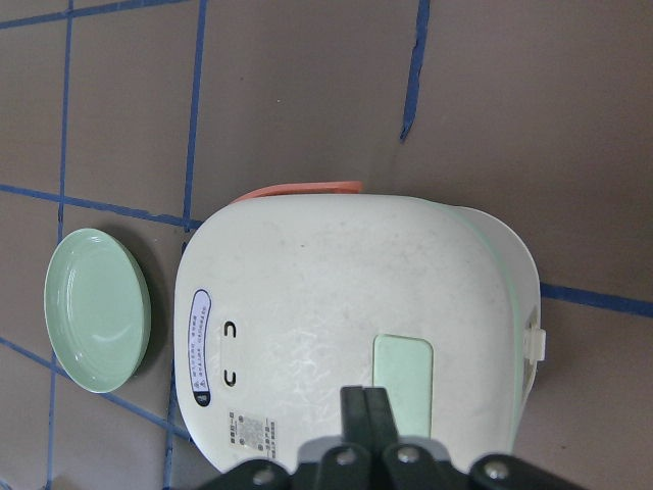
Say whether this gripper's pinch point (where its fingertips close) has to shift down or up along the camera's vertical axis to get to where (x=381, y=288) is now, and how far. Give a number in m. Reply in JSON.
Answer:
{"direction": "up", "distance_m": 0.040}

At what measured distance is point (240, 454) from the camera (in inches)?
9.65

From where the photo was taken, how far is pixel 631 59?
1.004ft

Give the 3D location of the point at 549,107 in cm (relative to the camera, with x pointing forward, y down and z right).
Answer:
(33.1, -9.5, 15.3)

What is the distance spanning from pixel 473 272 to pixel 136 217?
18.56 inches

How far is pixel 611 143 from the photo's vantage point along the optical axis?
1.029ft

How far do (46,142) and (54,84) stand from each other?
8.0 centimetres

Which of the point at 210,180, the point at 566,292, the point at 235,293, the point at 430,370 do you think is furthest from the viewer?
the point at 210,180

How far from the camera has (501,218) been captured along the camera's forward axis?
1.153 feet

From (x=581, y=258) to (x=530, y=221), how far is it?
0.139ft

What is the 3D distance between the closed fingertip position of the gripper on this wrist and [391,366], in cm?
4.4

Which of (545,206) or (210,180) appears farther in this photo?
(210,180)

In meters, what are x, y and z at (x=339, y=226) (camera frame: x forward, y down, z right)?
(0.213, -0.007, 0.003)

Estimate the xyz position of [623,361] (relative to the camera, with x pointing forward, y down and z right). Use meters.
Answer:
(0.316, 0.081, 0.196)

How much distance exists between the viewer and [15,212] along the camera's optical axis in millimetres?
700

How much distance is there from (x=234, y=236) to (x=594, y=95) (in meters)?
0.258

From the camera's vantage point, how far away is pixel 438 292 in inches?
7.58

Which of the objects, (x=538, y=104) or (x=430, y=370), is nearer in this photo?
(x=430, y=370)

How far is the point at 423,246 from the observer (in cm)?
19.6

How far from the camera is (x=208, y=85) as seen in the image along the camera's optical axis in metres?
0.492

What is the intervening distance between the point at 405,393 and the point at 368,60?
0.296 m

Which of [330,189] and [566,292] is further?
[566,292]

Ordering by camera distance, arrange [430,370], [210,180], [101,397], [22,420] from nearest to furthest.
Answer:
[430,370] → [210,180] → [101,397] → [22,420]

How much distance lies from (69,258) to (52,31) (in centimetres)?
30.8

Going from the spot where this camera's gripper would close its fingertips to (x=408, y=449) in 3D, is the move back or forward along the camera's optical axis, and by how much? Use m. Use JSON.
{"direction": "back", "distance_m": 0.045}

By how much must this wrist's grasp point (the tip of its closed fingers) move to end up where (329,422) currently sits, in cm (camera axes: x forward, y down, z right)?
(5.7, 2.3, -1.2)

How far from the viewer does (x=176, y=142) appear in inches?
20.51
